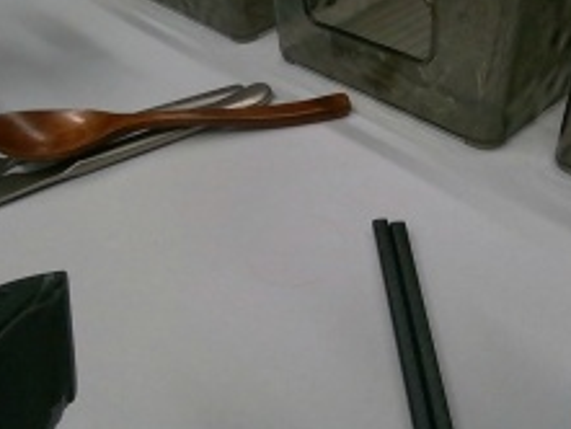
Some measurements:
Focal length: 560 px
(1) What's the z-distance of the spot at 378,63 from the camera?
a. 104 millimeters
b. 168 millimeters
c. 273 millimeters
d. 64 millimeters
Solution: c. 273 millimeters
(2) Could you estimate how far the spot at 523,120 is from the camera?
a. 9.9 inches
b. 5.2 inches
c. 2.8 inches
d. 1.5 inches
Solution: a. 9.9 inches
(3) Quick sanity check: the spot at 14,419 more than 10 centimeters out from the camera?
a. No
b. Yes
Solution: a. No
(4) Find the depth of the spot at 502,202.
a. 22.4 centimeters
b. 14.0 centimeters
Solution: a. 22.4 centimeters
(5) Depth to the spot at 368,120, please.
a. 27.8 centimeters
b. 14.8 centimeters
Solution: a. 27.8 centimeters
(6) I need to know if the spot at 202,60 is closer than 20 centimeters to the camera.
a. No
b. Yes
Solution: a. No
